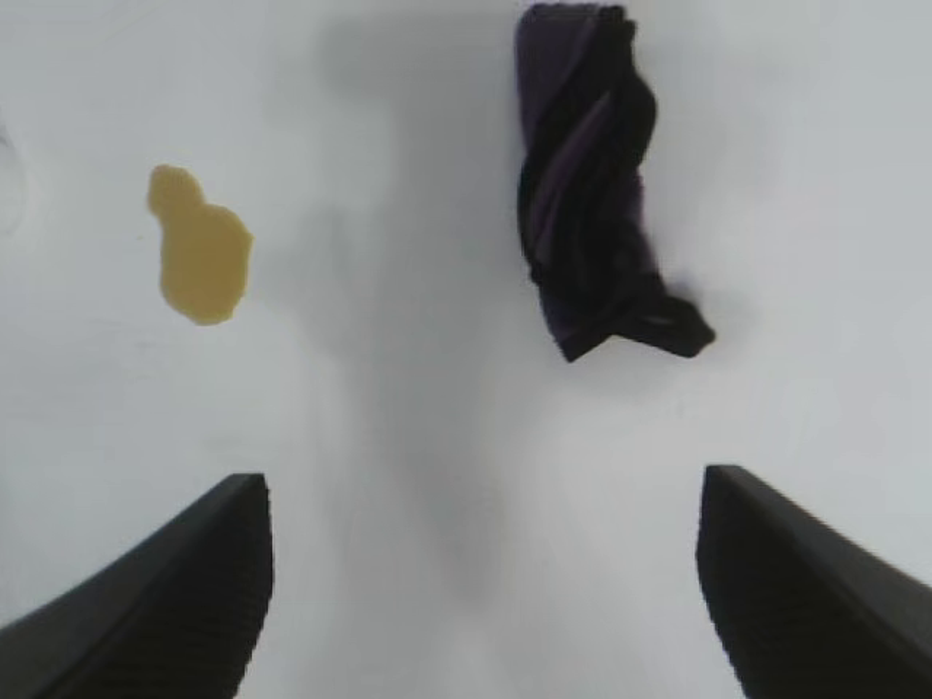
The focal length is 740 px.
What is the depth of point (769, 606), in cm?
9.7
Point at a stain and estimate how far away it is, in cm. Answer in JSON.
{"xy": [206, 239], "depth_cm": 34.2}
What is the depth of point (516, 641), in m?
0.294
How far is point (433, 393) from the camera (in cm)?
30.1
